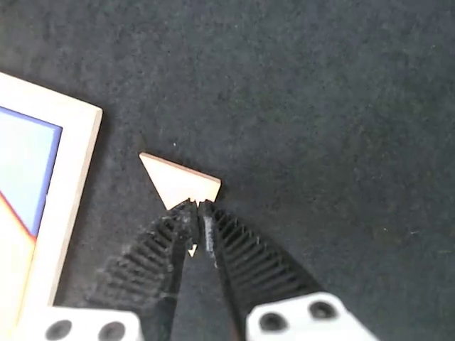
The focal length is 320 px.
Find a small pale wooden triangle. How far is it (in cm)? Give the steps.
Position in the image: (178, 178)
Edge pixels: (166, 208), (181, 165)
Size in the image = sqrt((181 - 166)^2 + (208 - 165)^2) = 46 px
Physical size: about 2.0 cm
Distance = focal length * physical size / size in the image = 320 * 2.0 / 46 = 13.9 cm
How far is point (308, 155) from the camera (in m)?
0.137
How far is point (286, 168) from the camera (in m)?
0.138
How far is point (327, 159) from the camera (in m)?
0.138
